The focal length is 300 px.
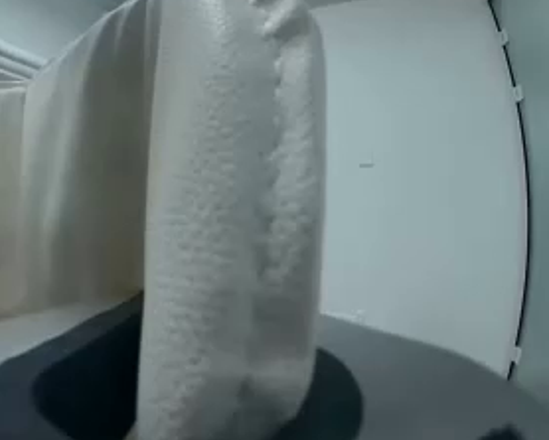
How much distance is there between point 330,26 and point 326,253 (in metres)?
1.54

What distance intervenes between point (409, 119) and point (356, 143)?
35.7 centimetres

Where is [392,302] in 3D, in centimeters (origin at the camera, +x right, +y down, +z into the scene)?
(70.6, 50.1, 187.9)

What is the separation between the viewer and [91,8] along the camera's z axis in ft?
6.91

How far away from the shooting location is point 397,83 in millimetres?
1806

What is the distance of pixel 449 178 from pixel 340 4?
1.37m

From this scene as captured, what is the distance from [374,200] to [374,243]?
0.26 meters

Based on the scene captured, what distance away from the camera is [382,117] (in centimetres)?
184.9

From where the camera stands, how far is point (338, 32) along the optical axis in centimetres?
188.2

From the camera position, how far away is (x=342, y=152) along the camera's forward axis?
6.348ft

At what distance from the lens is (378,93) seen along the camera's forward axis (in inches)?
72.72

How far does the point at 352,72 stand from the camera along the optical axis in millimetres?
1880

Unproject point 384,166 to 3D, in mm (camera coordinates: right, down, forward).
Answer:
(676, -301, 1864)

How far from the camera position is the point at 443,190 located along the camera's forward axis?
177.2 cm

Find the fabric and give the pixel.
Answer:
[220,212]
